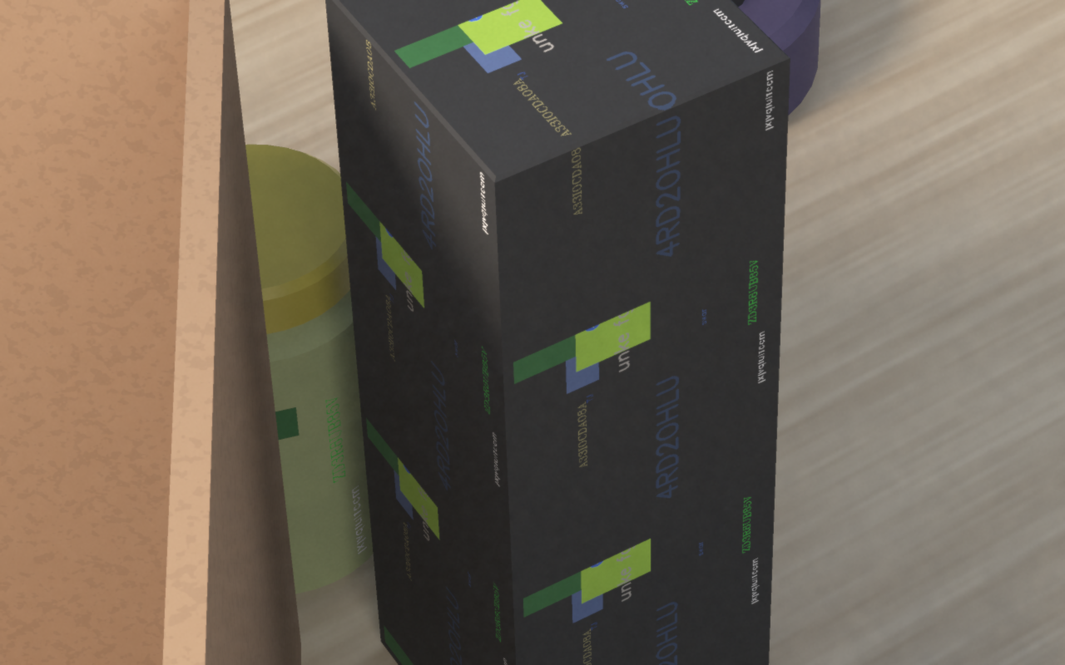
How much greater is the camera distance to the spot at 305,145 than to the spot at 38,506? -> 18.5 centimetres
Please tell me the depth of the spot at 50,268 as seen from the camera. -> 77.7 centimetres
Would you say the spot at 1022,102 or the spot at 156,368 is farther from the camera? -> the spot at 1022,102
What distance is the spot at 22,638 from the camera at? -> 86.6 centimetres
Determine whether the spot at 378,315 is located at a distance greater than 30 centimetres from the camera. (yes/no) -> yes
